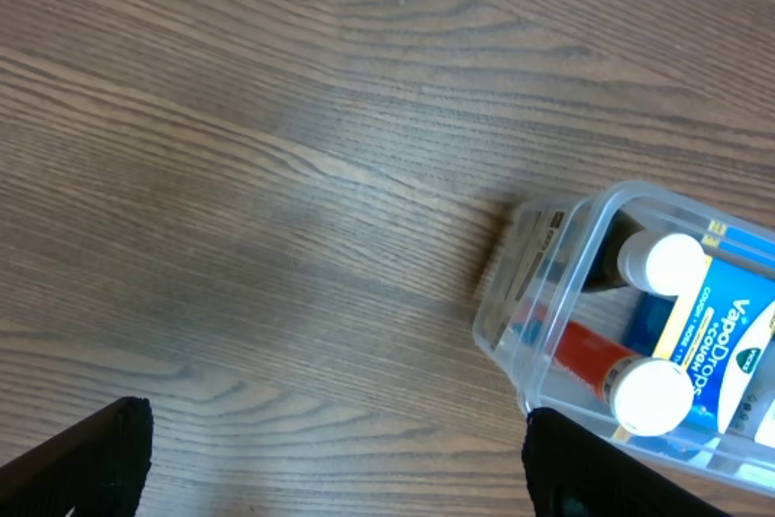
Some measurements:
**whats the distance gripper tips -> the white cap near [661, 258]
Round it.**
Approx. 0.19 m

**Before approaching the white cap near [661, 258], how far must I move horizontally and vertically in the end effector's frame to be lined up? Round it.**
Right by 0.15 m, down by 0.02 m

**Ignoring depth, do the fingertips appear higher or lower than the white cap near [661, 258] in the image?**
Lower

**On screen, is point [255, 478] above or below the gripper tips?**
Below

